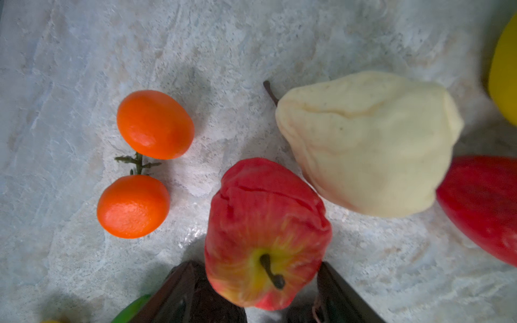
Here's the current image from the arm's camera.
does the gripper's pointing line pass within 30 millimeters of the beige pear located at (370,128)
no

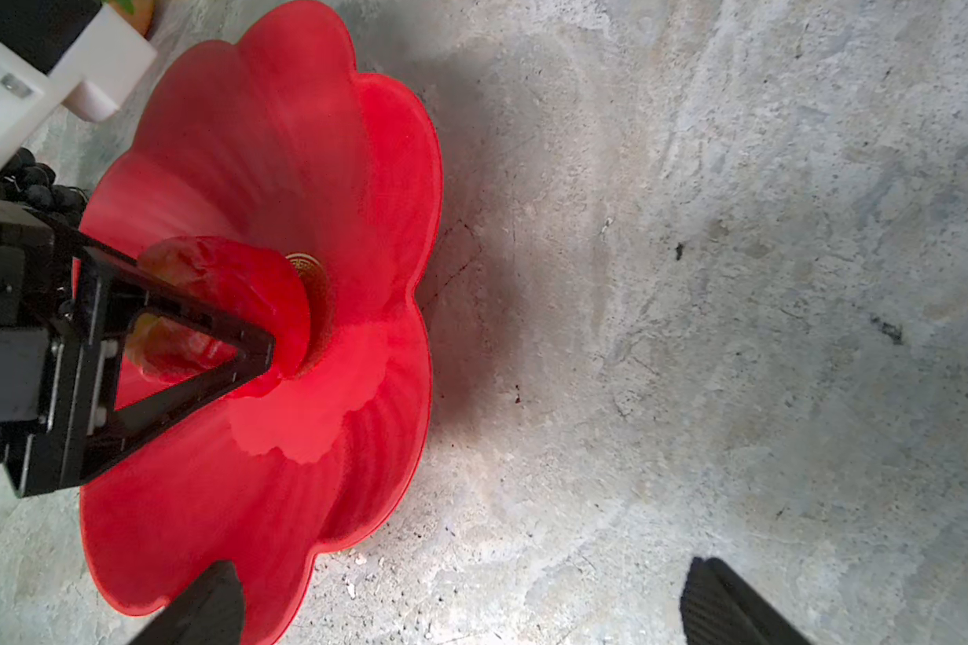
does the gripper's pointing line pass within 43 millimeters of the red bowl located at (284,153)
no

